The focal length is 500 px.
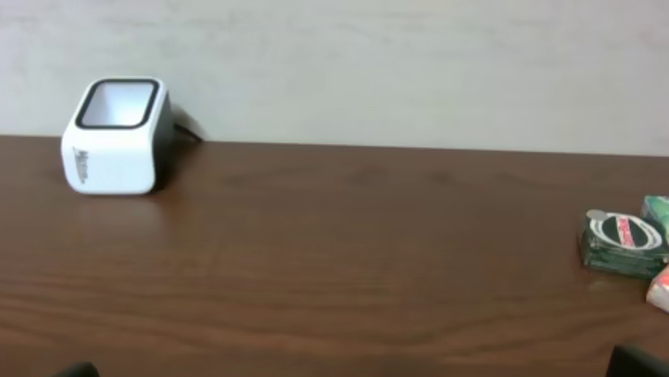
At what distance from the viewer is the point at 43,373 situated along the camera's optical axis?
301 mm

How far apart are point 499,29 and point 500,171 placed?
15.5 centimetres

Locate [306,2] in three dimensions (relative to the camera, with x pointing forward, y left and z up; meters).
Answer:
(0.547, 0.030, 0.201)

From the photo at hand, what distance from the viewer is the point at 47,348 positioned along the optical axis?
31.9 centimetres

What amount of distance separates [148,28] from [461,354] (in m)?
0.481

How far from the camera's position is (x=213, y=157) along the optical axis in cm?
58.7

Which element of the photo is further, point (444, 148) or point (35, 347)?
point (444, 148)

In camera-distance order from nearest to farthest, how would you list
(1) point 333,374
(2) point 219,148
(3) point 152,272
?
(1) point 333,374
(3) point 152,272
(2) point 219,148

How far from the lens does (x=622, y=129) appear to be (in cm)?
59.6

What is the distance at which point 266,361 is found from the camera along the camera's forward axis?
0.311 meters

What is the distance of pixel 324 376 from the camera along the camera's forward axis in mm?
301

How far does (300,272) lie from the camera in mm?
395

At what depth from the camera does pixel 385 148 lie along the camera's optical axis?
24.28 inches

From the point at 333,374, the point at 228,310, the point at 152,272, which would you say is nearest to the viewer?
the point at 333,374

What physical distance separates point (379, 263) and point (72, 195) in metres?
0.322

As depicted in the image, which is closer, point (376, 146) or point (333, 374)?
point (333, 374)

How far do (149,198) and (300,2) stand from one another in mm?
263

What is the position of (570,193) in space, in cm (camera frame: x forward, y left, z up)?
(51.7, -25.0, -0.6)

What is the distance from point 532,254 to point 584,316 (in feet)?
0.262

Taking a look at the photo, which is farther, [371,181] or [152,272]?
[371,181]

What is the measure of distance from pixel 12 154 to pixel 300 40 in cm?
36.5

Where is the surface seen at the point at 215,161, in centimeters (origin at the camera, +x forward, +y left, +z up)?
(57.5, 13.7, 3.0)

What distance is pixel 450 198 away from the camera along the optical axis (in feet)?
1.663
